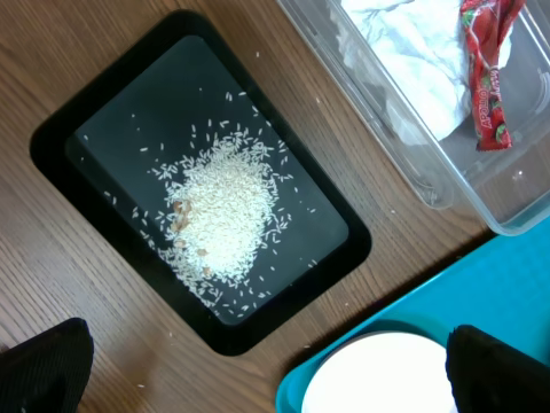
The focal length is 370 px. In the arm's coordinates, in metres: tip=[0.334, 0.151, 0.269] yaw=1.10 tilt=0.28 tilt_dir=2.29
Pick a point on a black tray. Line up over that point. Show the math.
Black tray: at (136, 109)
Spot straight below the gripper: (240, 188)
Offset right in the picture ≈ -0.095 m
Offset up in the picture ≈ 0.074 m
Picture right, in the arm's axes = (cos(yaw), sin(yaw)) = (cos(1.10), sin(1.10)) = (0.454, 0.891)
Picture up, in the arm's axes = (-sin(yaw), cos(yaw)) = (-0.891, 0.454)
Move = offset right × picture right + offset up × picture up = -0.095 × (0.454, 0.891) + 0.074 × (-0.891, 0.454) = (-0.109, -0.051) m
New position = tip + move = (0.334, 0.151) + (-0.109, -0.051) = (0.225, 0.100) m
Length of the move = √((-0.109)² + (-0.051)²) = 0.120 m
Lined up already (within 0.02 m)? 0.120 ≥ 0.02, so no
